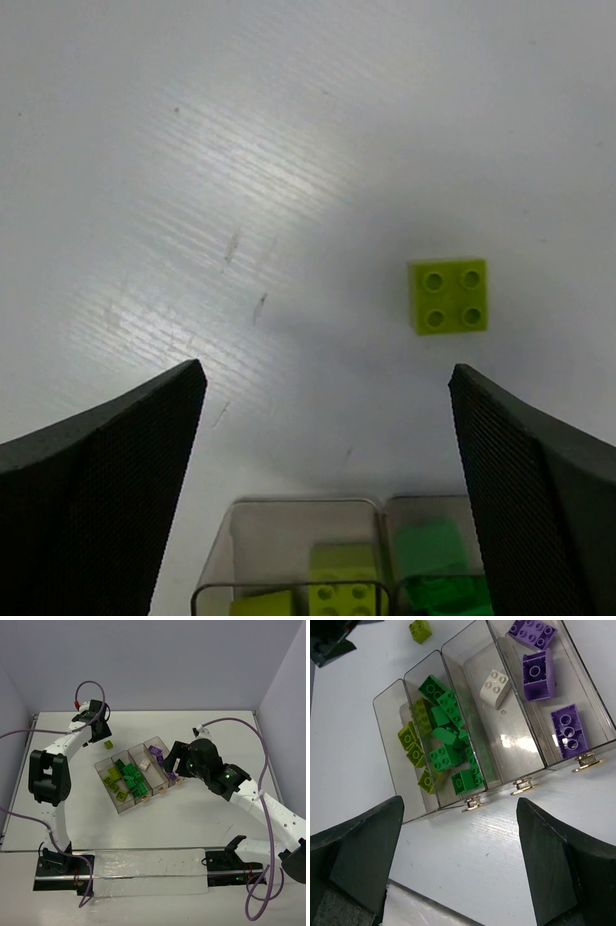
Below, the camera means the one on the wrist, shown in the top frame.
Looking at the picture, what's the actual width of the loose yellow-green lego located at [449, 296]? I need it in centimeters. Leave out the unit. 3.3
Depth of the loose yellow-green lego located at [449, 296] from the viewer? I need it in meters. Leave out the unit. 0.211
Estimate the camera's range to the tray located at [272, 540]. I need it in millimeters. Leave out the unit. 253
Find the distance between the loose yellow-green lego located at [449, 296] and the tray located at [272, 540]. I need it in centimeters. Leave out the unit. 15.2
